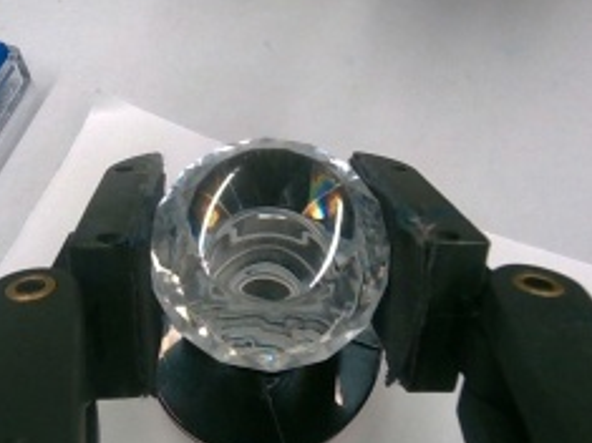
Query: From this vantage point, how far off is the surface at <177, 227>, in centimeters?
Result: 8.9 cm
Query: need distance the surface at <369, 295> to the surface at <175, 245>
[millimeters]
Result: 32 mm
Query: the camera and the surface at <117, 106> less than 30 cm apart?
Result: Yes
